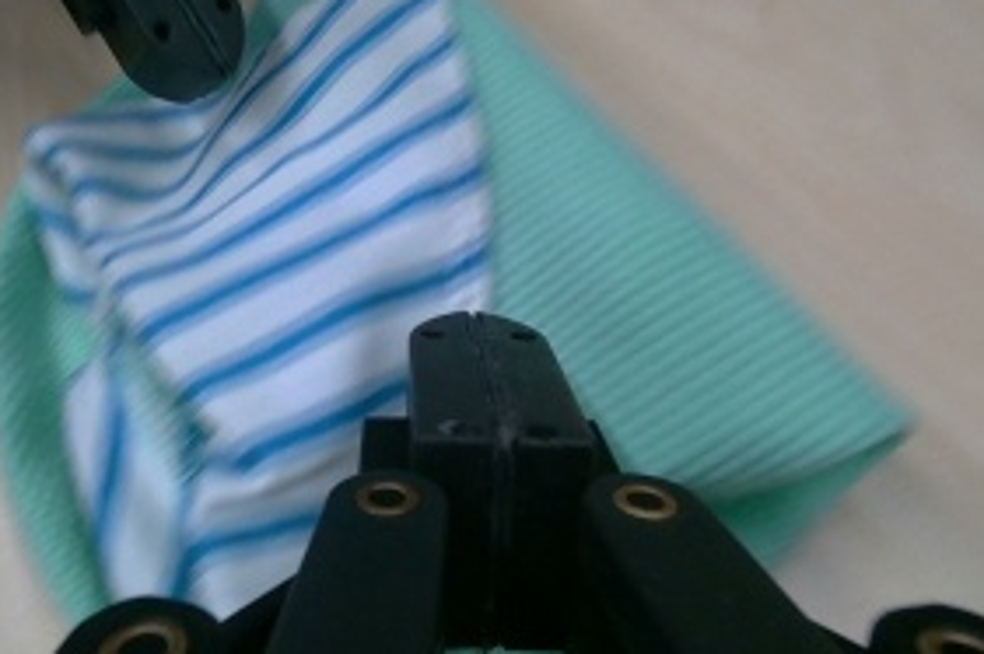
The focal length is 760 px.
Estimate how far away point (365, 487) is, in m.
0.071
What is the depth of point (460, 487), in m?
0.074
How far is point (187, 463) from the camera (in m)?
0.125
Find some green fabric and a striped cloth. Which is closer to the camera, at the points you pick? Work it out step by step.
Green fabric: at (733, 403), depth ≈ 10.9 cm
Striped cloth: at (264, 215), depth ≈ 16.7 cm
Compare the depths: 10.9 < 16.7
Answer: green fabric
